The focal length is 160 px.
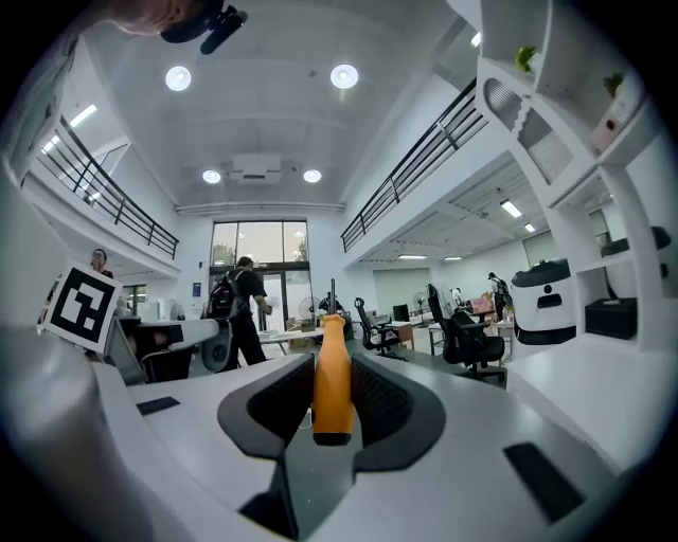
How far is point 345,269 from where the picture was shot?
573.5 centimetres

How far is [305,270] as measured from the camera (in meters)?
5.577

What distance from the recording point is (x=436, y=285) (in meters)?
1.525

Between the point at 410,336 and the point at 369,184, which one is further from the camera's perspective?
the point at 369,184

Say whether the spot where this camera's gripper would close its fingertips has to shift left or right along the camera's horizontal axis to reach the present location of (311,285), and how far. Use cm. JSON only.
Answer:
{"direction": "left", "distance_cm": 77.5}

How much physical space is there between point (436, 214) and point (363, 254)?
2233 mm

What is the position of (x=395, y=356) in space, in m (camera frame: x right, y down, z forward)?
(1.025, 1.414, 2.428)

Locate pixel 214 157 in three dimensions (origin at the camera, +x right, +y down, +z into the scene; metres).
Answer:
(-3.479, -3.346, 3.344)

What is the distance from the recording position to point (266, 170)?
167.44 inches

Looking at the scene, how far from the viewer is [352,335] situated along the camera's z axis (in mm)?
4477

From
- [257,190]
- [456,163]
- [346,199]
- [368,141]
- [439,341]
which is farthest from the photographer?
[346,199]

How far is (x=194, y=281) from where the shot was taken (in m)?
4.093

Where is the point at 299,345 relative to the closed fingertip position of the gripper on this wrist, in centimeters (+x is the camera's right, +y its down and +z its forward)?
(-90.2, 180.5, 370.3)

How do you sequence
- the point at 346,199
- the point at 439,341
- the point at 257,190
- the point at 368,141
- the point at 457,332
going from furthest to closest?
the point at 346,199 > the point at 257,190 > the point at 368,141 > the point at 439,341 > the point at 457,332

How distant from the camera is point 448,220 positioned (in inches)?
126.22

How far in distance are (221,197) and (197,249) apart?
1988 mm

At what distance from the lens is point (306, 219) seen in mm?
5948

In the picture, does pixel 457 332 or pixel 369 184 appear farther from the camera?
pixel 369 184

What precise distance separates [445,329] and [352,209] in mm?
4908

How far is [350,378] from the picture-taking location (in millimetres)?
97

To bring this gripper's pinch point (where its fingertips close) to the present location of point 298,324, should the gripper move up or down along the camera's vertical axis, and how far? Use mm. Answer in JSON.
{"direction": "down", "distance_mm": 1489}

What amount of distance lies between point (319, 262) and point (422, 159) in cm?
425.9

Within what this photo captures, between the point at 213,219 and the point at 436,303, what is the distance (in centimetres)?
664.4

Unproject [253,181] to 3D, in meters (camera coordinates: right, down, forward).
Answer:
(-2.636, -2.967, 4.445)

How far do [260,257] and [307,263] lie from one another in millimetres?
1671

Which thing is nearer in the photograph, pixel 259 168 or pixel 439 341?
pixel 439 341

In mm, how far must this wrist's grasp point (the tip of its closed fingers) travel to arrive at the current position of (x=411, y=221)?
3341
